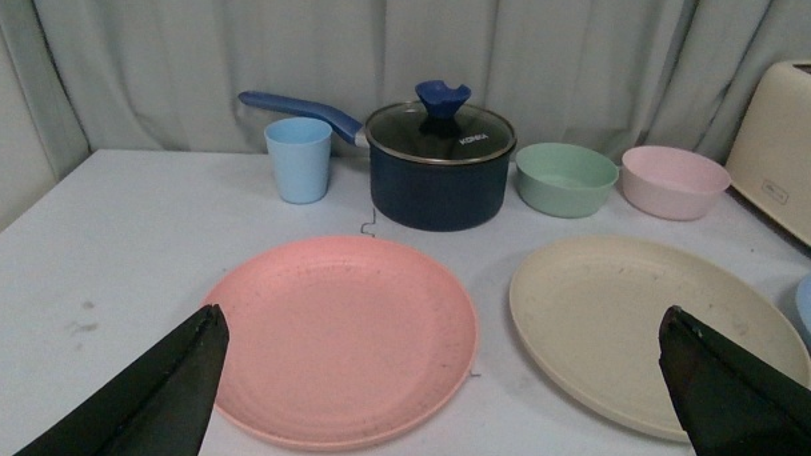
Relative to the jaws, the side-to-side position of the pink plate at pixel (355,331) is 3.3 cm left.
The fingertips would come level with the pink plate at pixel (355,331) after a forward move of 25.6 cm.
